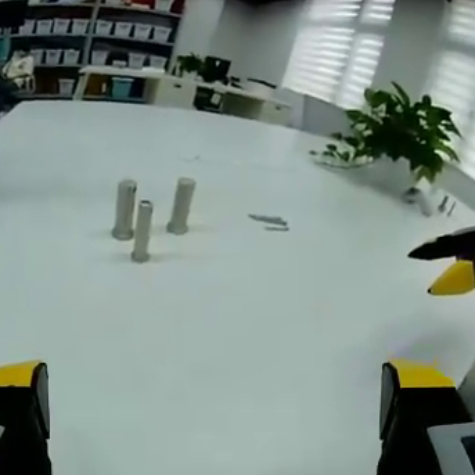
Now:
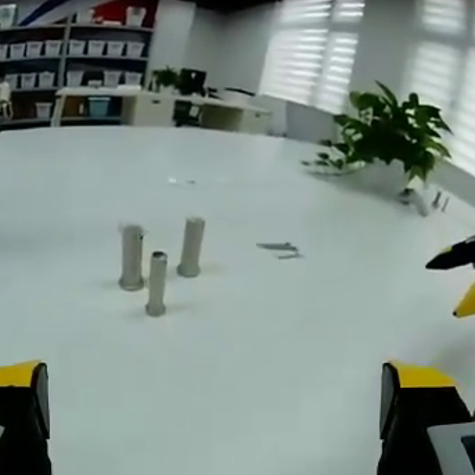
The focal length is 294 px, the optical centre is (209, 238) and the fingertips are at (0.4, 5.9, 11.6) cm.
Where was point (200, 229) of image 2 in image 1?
[190, 190]
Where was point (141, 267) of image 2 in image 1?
[132, 219]
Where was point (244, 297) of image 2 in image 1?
[226, 256]
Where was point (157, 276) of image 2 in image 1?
[142, 223]
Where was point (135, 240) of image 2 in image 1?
[128, 193]
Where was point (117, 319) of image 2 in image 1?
[103, 262]
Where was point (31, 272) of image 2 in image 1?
[33, 219]
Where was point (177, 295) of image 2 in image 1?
[163, 246]
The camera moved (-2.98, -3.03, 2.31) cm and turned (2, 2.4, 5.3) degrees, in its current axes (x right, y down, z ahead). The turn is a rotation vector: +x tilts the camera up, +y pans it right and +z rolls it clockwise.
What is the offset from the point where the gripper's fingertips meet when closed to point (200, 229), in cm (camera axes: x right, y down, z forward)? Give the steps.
Same point in image 1: (190, 190)
Lens distortion: small
With the camera's turn undone = (190, 190) rotated by (-2, -2.4, -5.3) degrees = (174, 203)
Parallax in x = 174 - 200 = -26 px
Pixels from centre = 174 - 209 = -35 px
Depth = (focal length * move right - pixels from centre * move ahead) / parallax = (294 * (-2.98) - (-35) * 2.31) / (-26) = (-876.12 - (-80.85)) / (-26) = -795.27 / (-26) = 30.6 cm
Right of the camera = (x - centre x) * depth / focal length = (200 - 209) * 30.6 / 294 = -0.9 cm
Down from the camera = (y - centre y) * depth / focal length = (229 - 238) * 30.6 / 294 = -0.9 cm
From the fingertips = (right, down, depth) - fingertips = (-0.9, -0.9, 30.6) - (0.4, 5.9, 11.6) = (-1.3, -6.8, 19.0) cm
If I closed now, would that point be between the fingertips? no
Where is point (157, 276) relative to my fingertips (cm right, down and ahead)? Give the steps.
Same point in image 1: (142, 223)
Lens distortion: small
With the camera's turn undone = (142, 223) rotated by (-2, -2.4, -5.3) degrees = (128, 240)
Parallax in y = 240 - 276 = -36 px
Pixels from centre = 240 - 238 = 2 px
Depth = (focal length * move down - pixels from centre * move ahead) / parallax = (294 * (-3.03) - 2 * 2.31) / (-36) = (-890.82 - 4.62) / (-36) = -895.44 / (-36) = 24.9 cm
Right of the camera = (x - centre x) * depth / focal length = (157 - 209) * 24.9 / 294 = -4.4 cm
Down from the camera = (y - centre y) * depth / focal length = (276 - 238) * 24.9 / 294 = 3.2 cm
From the fingertips = (right, down, depth) - fingertips = (-4.4, 3.2, 24.9) - (0.4, 5.9, 11.6) = (-4.8, -2.7, 13.3) cm
If I closed now, would that point be between the fingertips? no
